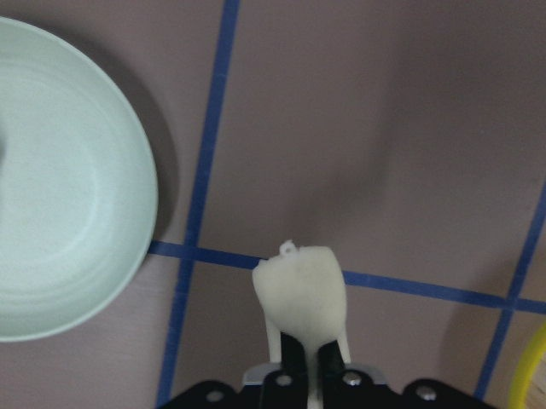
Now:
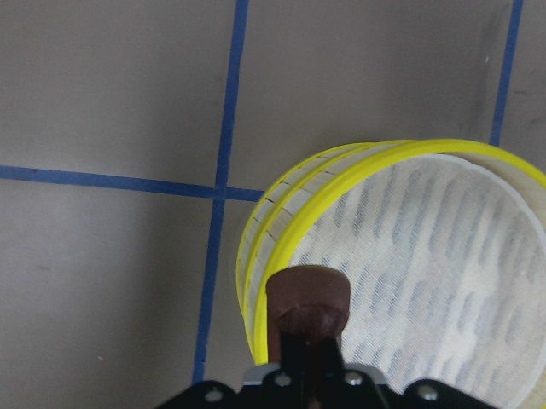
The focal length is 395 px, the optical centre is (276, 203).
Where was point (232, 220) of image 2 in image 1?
[517, 332]
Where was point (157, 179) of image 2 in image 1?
[450, 286]
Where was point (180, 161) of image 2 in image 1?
[477, 269]
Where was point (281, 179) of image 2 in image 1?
out of view
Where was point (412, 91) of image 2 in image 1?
out of view
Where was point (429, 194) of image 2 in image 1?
out of view
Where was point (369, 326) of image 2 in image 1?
out of view
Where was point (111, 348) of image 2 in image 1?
out of view
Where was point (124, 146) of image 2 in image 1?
[423, 250]
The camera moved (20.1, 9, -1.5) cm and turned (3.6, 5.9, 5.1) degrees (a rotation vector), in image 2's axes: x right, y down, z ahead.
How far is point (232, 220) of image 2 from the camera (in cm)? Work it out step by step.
Match in image 1: (517, 332)
Lens distortion: small
Corrected for the turn = (517, 332) rotated by (-3.6, -5.9, -5.1) degrees = (479, 332)
Shift in x = 479 - 232 = 247 px
Pixels from centre = 479 - 276 = 203 px
Depth = (focal length * move right - pixels from centre * move ahead) / shift = (395 * 20.1 - 203 * (-1.5)) / 247 = (7939.5 - (-304.5)) / 247 = 8244 / 247 = 33.4 cm
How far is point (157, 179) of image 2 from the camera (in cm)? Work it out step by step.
Match in image 1: (450, 286)
Lens distortion: small
Corrected for the turn = (450, 286) rotated by (-3.6, -5.9, -5.1) degrees = (413, 295)
Shift in x = 413 - 157 = 256 px
Pixels from centre = 413 - 276 = 137 px
Depth = (focal length * move right - pixels from centre * move ahead) / shift = (395 * 20.1 - 137 * (-1.5)) / 256 = (7939.5 - (-205.5)) / 256 = 8145 / 256 = 31.8 cm
